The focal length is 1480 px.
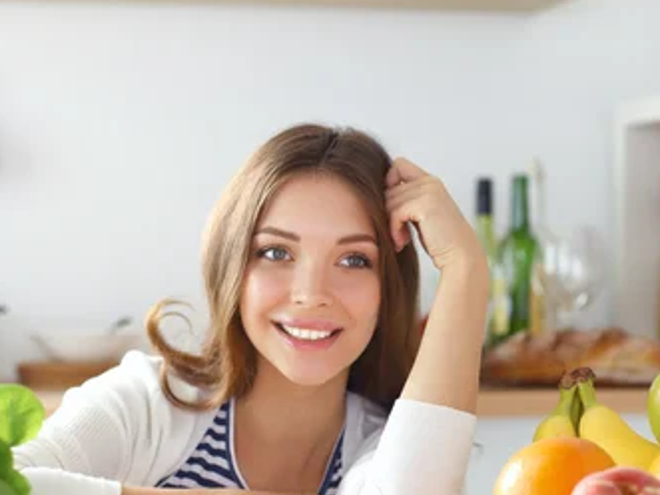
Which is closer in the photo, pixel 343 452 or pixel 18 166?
pixel 343 452

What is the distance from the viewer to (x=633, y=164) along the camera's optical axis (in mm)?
2560

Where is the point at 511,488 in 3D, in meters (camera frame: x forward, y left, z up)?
(1.02, -0.13, -0.17)

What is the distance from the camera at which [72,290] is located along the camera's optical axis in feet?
8.15

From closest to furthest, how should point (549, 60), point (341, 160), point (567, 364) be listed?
point (341, 160)
point (567, 364)
point (549, 60)

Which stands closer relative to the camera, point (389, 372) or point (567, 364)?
point (389, 372)

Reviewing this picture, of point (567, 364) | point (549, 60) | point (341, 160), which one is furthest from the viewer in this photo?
point (549, 60)

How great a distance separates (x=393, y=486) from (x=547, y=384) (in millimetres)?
1068

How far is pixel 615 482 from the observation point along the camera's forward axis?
3.01 ft

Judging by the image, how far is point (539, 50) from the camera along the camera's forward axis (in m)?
2.61

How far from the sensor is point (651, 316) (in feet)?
8.29

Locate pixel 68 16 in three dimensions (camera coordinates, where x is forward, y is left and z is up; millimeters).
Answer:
(2491, 434, 383)

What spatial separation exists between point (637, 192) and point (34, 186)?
102 cm

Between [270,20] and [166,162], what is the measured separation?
0.30 metres

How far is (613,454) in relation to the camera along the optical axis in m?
1.10

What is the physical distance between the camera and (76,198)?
2.49 metres

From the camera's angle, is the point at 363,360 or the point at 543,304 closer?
the point at 363,360

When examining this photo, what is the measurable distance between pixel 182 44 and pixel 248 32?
4.5 inches

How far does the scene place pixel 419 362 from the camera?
4.23 ft

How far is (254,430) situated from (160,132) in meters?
1.12

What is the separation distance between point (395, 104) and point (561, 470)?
1623 millimetres

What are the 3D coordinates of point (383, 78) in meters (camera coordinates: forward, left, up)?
(2.56, -0.09, 0.29)

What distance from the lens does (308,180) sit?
1391 millimetres
